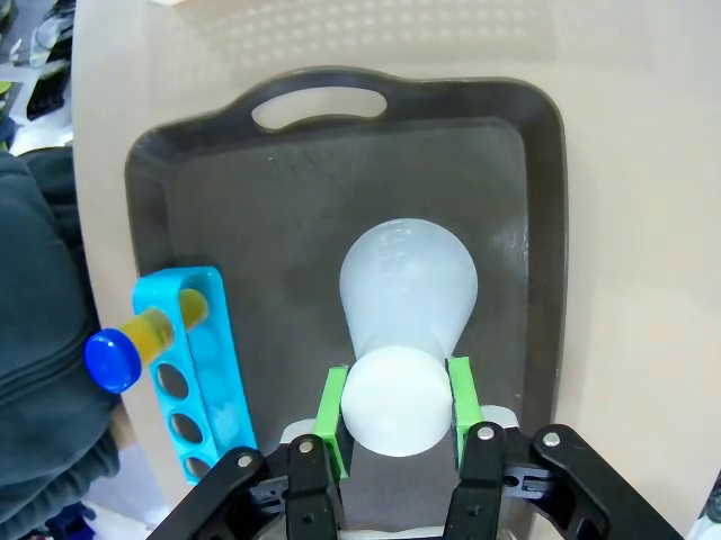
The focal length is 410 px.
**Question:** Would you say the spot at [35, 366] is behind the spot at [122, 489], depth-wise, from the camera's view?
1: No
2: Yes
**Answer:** 1

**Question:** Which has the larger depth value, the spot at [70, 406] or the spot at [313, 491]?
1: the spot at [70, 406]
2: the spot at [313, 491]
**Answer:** 1

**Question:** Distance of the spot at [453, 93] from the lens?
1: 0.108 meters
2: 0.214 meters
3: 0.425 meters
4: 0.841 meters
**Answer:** 2

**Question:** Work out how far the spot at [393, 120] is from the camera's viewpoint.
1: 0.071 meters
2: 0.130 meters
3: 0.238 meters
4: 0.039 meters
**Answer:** 3

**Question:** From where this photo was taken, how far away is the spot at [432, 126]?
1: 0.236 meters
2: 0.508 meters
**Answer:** 1

